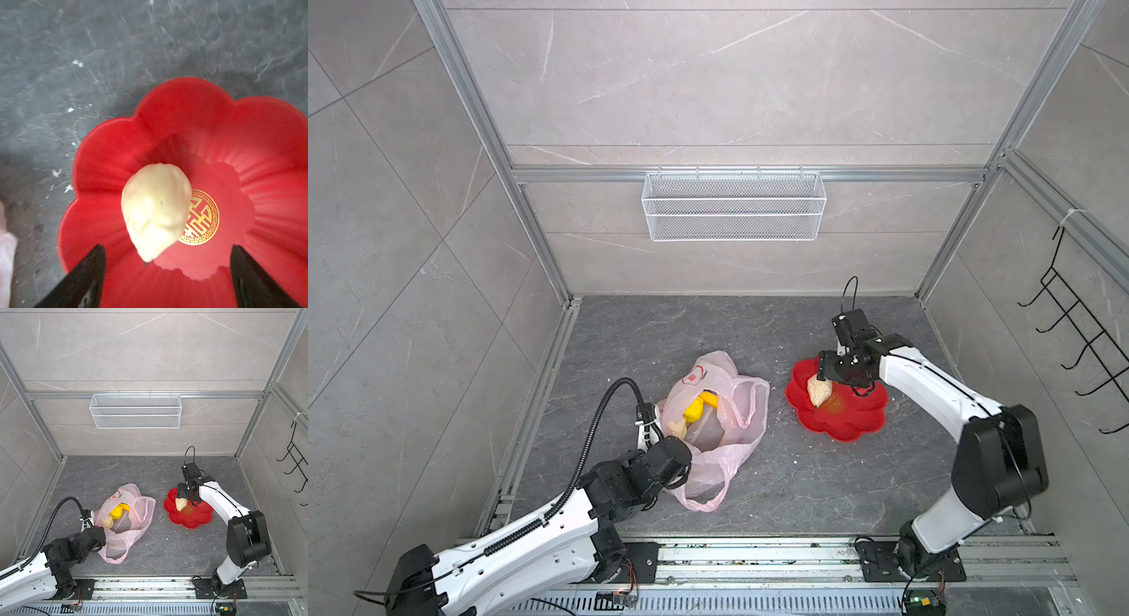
1. Which way to the gold emblem seen at 199,217 from the tool tip, left or right?
Right!
2. Tell me the along-axis distance from the gripper's tips to the gold emblem seen at 199,217. Measure in inches.
Still 3.3 inches.
